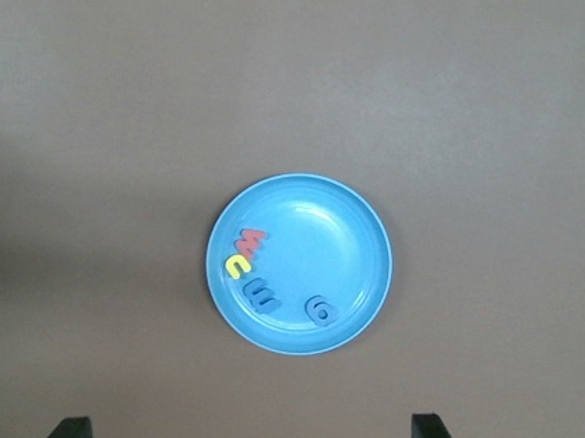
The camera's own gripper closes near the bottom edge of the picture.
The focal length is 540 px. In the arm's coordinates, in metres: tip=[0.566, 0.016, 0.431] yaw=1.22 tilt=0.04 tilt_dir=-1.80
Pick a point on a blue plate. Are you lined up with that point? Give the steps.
Blue plate: pixel (300, 251)
Going straight down, the gripper lands at: (291, 233)
Error right in the picture ≈ 0.011 m
Error up in the picture ≈ -0.021 m
Picture right, in the arm's axes = (cos(yaw), sin(yaw)) = (cos(1.22), sin(1.22)) = (0.344, 0.939)
Picture up, in the arm's axes = (-sin(yaw), cos(yaw)) = (-0.939, 0.344)
Move = error right × picture right + error up × picture up = 0.011 × (0.344, 0.939) + (-0.021) × (-0.939, 0.344) = (0.024, 0.003) m
Target = tip + move = (0.566, 0.016) + (0.024, 0.003) = (0.590, 0.019) m
Length of the move = √(0.024² + 0.003²) = 0.024 m
Lined up (within 0.02 m)? 0.024 ≥ 0.02, so no
